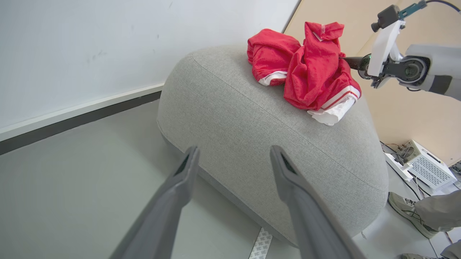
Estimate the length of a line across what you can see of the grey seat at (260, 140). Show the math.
Real size: about 53.3 cm
Endpoints: (161, 95), (386, 198)
Apparent size = sqrt((386 - 161)^2 + (198 - 95)^2) = 247 px
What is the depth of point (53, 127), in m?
0.446
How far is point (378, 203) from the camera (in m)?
0.321
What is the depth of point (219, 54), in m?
0.402
